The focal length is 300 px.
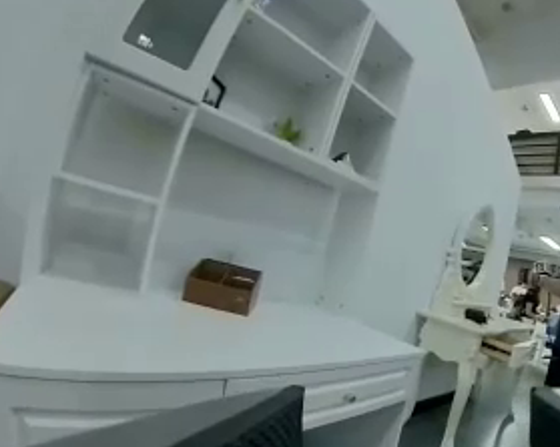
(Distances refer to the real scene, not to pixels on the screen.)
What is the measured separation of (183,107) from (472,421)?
2.383 meters

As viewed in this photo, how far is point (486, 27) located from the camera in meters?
4.072

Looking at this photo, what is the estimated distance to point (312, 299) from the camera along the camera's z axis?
1.282 metres

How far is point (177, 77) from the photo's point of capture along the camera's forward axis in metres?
0.756

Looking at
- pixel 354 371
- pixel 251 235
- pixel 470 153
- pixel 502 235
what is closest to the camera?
pixel 354 371

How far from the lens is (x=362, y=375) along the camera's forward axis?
672mm

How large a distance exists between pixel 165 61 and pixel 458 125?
1.669m

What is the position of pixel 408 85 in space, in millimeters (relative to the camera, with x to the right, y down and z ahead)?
(487, -595, 1137)

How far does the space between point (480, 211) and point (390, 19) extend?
1382 millimetres

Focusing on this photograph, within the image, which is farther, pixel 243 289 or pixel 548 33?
pixel 548 33

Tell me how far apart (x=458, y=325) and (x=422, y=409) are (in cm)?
83.9

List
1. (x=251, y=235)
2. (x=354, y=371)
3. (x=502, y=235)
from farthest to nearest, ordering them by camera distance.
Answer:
(x=502, y=235), (x=251, y=235), (x=354, y=371)

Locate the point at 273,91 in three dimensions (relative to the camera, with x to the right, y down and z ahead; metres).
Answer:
(-0.044, -0.485, 1.138)

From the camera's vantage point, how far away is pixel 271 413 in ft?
0.229

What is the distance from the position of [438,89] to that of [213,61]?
1.350 meters

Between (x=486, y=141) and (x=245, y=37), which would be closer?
(x=245, y=37)

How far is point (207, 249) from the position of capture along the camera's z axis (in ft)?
3.657

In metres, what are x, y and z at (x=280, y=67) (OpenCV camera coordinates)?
(-0.030, -0.557, 1.085)

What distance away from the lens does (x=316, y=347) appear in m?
0.712

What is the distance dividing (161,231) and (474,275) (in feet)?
6.609

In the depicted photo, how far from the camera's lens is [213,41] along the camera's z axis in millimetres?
779

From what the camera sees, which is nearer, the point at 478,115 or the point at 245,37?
the point at 245,37

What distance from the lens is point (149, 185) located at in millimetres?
982
